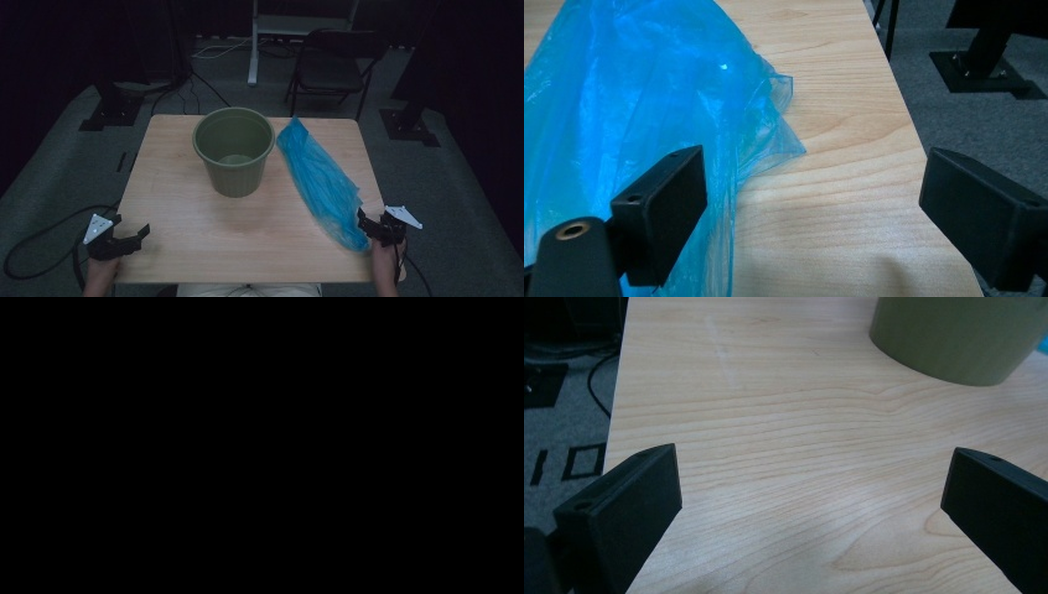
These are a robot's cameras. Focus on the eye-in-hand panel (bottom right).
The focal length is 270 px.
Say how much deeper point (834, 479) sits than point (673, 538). 1.5 inches
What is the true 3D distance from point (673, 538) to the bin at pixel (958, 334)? 10.9 inches
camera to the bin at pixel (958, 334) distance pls 9.5 inches
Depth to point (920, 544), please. 5.4 inches
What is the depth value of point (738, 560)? 4.7 inches
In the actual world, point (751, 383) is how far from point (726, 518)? 4.8 inches
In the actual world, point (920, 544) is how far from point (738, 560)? 3.6 inches
